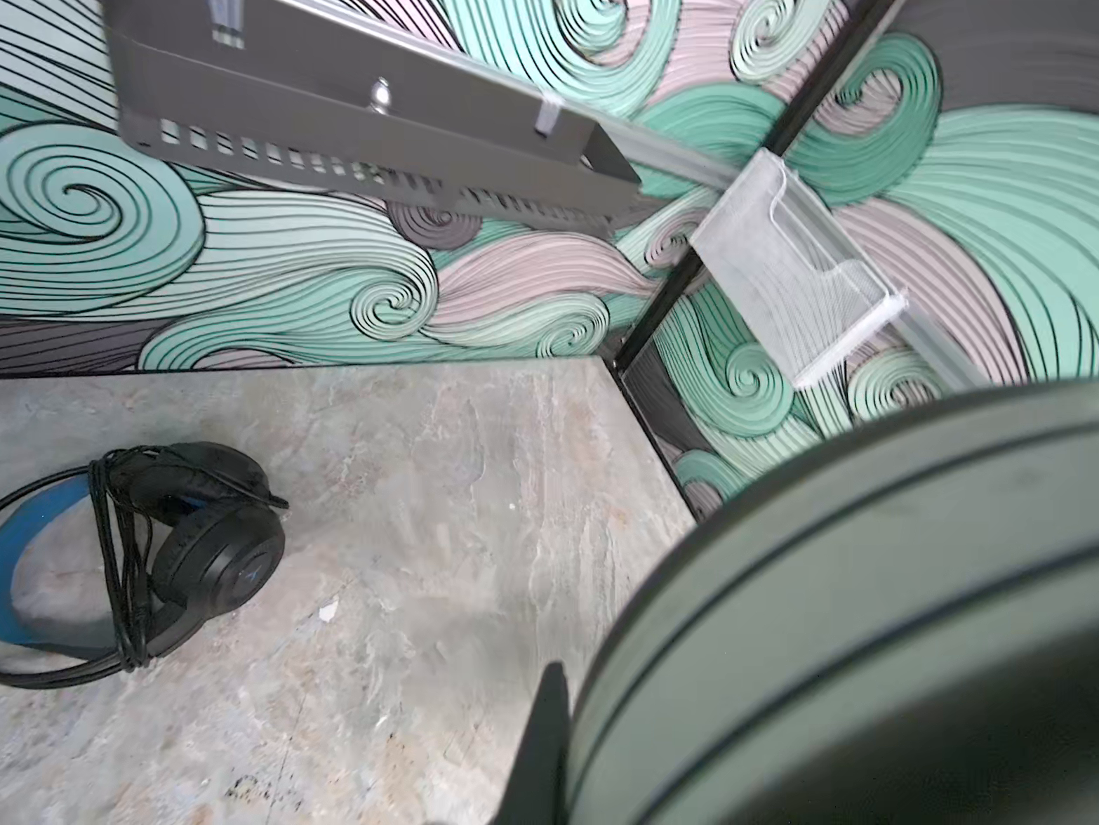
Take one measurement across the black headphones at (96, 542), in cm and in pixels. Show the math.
Real span ≈ 18.6 cm
Endpoints: (67, 469), (144, 665)
Apparent span = √((144 - 67)² + (665 - 469)²) = 211 px
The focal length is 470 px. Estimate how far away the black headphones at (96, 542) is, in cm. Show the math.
Depth = focal length × real span / apparent span = 470 × 18.6 / 211 = 41.4 cm
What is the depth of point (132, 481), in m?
0.412
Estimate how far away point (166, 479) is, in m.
0.410
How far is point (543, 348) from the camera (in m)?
0.877
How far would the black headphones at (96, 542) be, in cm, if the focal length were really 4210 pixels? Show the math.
Depth = focal length × real span / apparent span = 4210 × 18.6 / 211 = 371.1 cm
